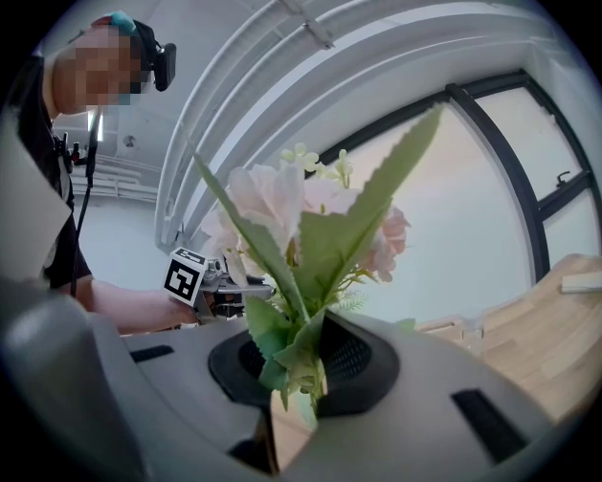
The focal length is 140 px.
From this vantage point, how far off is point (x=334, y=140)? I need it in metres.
I'd estimate 0.812 m.
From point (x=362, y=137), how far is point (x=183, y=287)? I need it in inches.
Around 42.8 in.
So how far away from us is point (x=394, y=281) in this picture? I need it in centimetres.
Depth: 72.4 cm.
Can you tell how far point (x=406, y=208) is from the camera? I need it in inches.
Looks like 26.9 in.
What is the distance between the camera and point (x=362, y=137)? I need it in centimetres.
Roughly 75.5 cm.
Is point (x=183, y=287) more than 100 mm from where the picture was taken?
Yes
